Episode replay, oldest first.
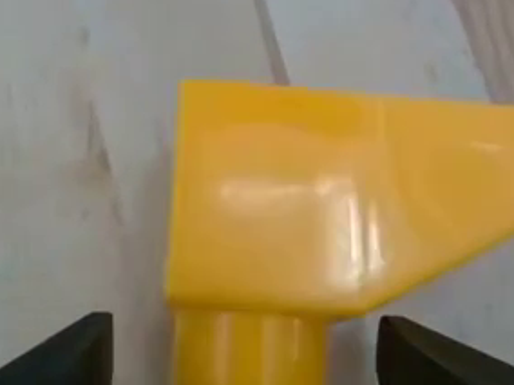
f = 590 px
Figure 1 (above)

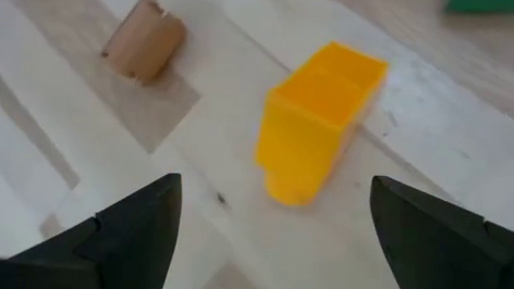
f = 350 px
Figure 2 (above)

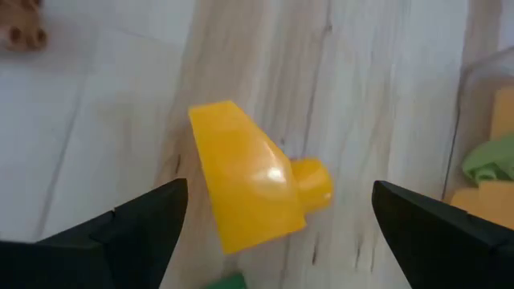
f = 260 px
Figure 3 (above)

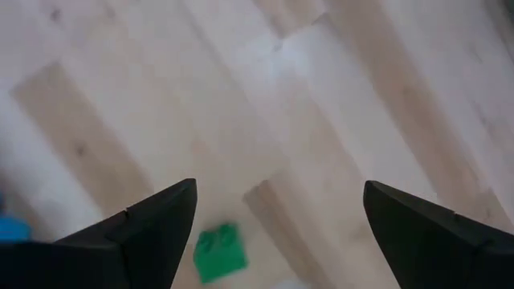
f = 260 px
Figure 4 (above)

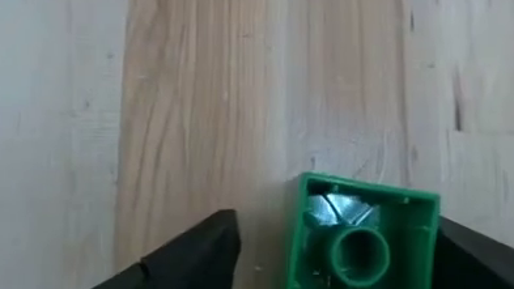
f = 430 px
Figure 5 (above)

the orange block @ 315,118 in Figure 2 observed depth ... 13.7 centimetres.
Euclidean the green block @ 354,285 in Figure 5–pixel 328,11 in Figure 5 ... 6.5 centimetres.
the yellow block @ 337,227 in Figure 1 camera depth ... 9.2 centimetres.
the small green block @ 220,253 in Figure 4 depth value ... 16.8 centimetres.
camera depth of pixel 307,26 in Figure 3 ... 15.7 centimetres.
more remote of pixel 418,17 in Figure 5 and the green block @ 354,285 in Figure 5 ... Pixel 418,17 in Figure 5.
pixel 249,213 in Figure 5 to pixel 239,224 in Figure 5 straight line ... 0.3 centimetres.
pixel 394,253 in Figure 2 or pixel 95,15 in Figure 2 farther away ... Pixel 95,15 in Figure 2.
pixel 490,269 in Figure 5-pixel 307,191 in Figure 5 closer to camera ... Pixel 490,269 in Figure 5.
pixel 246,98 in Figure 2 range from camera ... 19.5 centimetres.
